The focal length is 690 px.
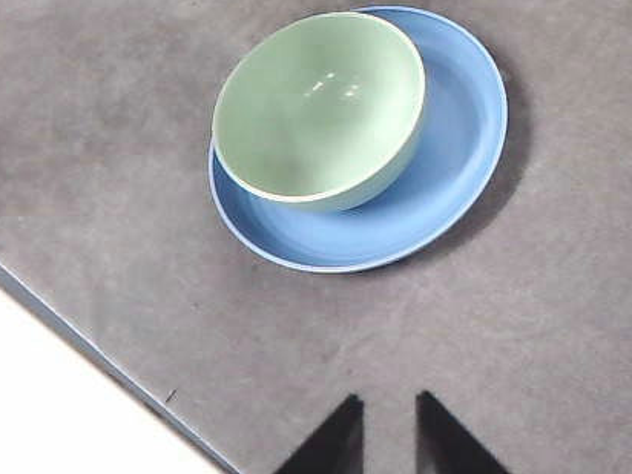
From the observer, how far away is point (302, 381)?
1.344ft

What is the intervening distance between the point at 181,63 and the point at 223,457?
308 mm

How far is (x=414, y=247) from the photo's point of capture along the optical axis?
40.4 cm

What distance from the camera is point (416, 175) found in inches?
17.19

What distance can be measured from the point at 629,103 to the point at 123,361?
1.171 ft

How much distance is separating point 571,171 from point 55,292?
0.356 metres

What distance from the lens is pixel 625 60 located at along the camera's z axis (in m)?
0.423

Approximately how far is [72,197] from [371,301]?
254mm

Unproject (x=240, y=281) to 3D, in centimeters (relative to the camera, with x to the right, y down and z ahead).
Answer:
(-4.9, 2.9, 45.5)

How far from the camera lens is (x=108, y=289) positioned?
489 mm

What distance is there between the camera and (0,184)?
1.864 ft

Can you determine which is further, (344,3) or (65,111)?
(65,111)

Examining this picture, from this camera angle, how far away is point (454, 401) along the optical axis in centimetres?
37.2

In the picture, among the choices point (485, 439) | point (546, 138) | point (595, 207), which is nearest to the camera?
point (485, 439)

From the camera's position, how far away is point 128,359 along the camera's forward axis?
1.504 ft

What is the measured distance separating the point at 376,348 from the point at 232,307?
0.336 feet

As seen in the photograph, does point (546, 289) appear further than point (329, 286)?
No

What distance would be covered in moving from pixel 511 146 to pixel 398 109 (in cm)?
7.5

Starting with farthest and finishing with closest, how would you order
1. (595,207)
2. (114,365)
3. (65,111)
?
1. (65,111)
2. (114,365)
3. (595,207)

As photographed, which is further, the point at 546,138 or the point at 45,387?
the point at 45,387

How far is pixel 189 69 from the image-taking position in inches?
21.79

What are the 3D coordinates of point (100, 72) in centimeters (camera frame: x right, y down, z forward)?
(-17.3, -13.3, 58.6)

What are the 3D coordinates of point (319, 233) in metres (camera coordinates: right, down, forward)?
(0.003, -0.002, 0.443)
